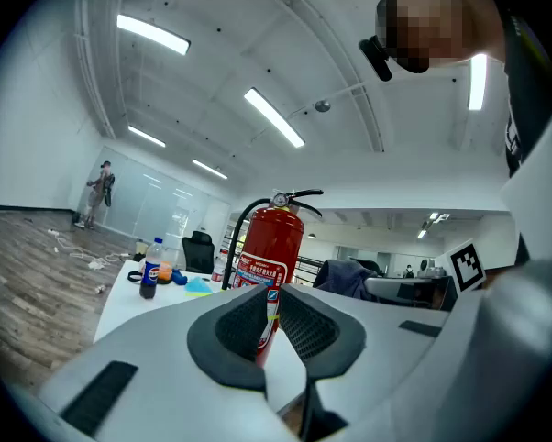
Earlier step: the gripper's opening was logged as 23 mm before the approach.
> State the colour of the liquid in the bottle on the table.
Dark brown or black
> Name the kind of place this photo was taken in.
An indoor office or workspace
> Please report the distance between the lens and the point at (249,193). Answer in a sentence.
The camera sees the point at (249,193) at a depth of 511 cm.
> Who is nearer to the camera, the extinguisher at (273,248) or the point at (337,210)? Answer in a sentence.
In the comparison between the extinguisher at (273,248) and the point at (337,210), the closer to the camera is the extinguisher at (273,248).
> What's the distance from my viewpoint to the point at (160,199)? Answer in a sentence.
In this image, the depth of the point at (160,199) is roughly 367 cm.
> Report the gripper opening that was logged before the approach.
23 mm
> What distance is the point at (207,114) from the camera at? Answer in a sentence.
The depth of the point at (207,114) is 271 cm.
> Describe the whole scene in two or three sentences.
A gripper with dark, textured fingers is in front of a red fire extinguisher, with a white table holding a bottle and other small items nearby. Behind it is a large room with a wood-look floor, white walls and long ceiling lights. One person stands by a glass wall on the left, and another leans in at the upper right with their face blurred out.
